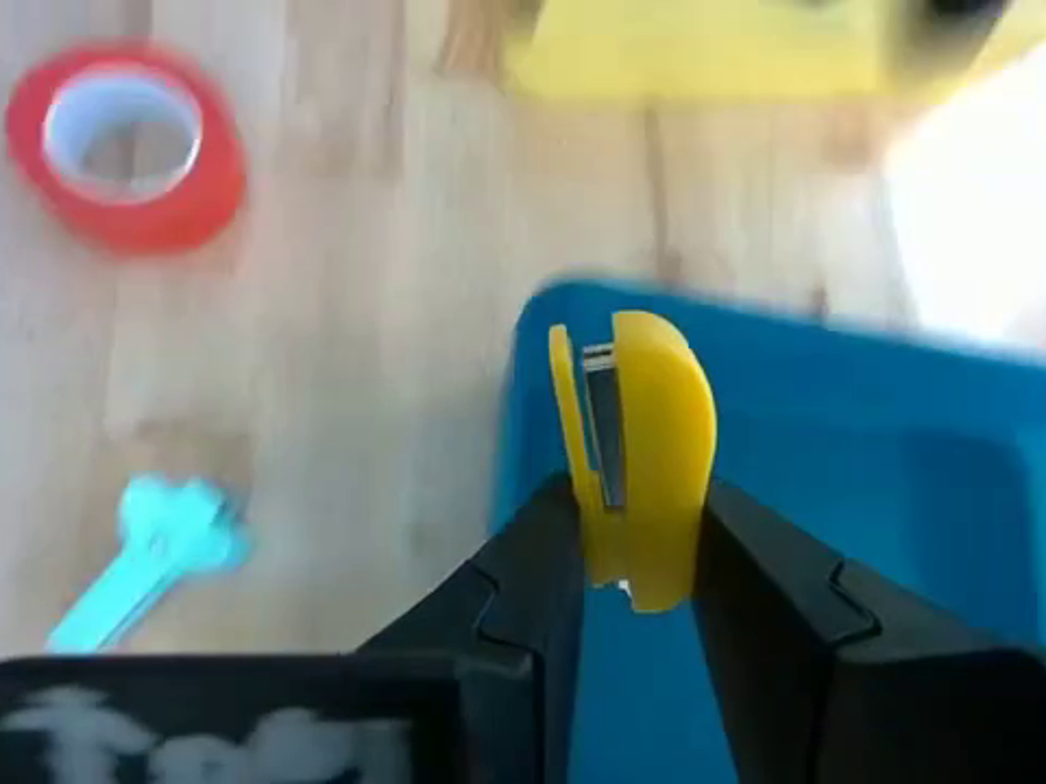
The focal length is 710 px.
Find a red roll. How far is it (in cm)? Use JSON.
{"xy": [107, 86], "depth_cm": 22.2}
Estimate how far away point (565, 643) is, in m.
0.077
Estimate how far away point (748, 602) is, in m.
0.083
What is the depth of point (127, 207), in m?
0.211
